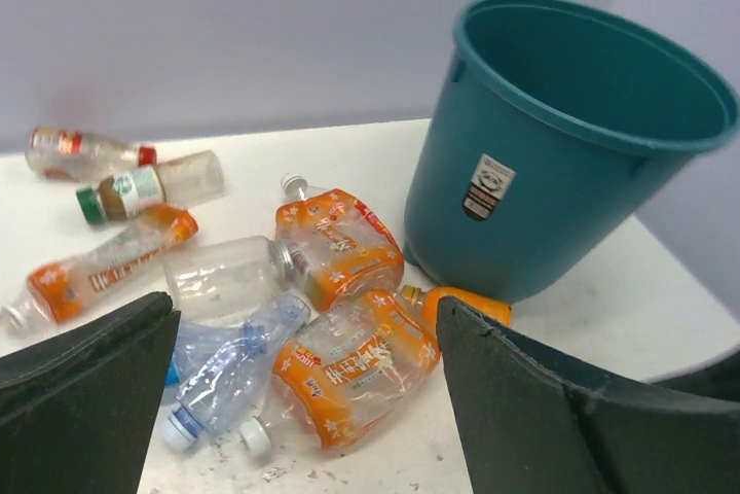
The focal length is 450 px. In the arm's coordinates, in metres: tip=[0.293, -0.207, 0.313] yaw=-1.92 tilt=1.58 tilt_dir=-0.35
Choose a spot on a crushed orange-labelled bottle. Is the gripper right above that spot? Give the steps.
Crushed orange-labelled bottle: at (71, 282)
Going straight down, the gripper lands at: (244, 493)
Offset right in the image ≈ -0.190 m
Offset up in the image ≈ 0.166 m
Image right, in the arm's axes = (cos(yaw), sin(yaw)) = (cos(-1.92), sin(-1.92)) = (-0.342, -0.940)
Image up, in the arm's axes = (-sin(yaw), cos(yaw)) = (0.940, -0.342)
Move = offset right × image right + offset up × image up = -0.190 × (-0.342, -0.940) + 0.166 × (0.940, -0.342) = (0.221, 0.122) m
Goal = tip + move = (0.293, -0.207) + (0.221, 0.122) = (0.514, -0.085) m
Length of the move = √(0.221² + 0.122²) = 0.252 m
Lined up (within 0.02 m)? 0.252 ≥ 0.02, so no
